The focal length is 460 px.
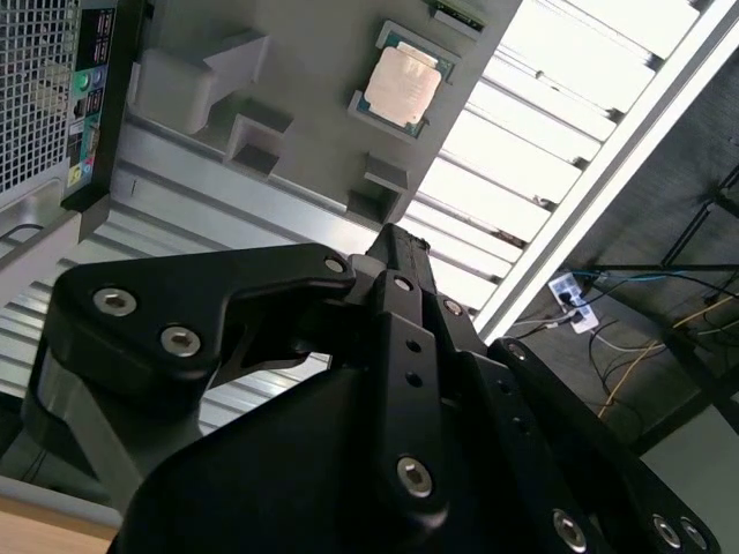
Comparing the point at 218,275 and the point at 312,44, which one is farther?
the point at 312,44

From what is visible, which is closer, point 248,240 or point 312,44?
point 312,44

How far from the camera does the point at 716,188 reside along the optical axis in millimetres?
1204

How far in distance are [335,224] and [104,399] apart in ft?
1.069

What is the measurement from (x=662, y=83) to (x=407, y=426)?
0.356 m

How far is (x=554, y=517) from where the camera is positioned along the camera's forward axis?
0.066 meters

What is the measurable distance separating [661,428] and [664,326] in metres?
0.525

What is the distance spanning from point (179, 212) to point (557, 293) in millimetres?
1232

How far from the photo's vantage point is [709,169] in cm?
118.0

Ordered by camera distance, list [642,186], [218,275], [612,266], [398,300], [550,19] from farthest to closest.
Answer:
[612,266], [642,186], [550,19], [398,300], [218,275]

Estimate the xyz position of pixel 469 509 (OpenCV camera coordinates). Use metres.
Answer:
(0.015, 0.036, 0.069)

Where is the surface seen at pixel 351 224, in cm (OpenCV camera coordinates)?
(-1.4, -4.3, 38.8)

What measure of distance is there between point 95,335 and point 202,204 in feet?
1.113

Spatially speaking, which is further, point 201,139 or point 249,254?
point 201,139

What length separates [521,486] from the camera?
69 mm

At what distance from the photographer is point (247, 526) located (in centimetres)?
5.4

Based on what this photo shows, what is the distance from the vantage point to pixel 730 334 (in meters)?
1.450

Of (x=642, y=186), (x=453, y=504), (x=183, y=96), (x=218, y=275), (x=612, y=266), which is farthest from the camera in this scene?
(x=612, y=266)

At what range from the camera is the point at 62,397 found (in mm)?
74

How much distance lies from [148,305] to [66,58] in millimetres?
271

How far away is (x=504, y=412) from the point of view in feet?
0.279

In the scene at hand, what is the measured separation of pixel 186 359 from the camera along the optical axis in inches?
2.70

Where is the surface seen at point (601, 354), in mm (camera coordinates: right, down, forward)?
(786, 271, 1530)
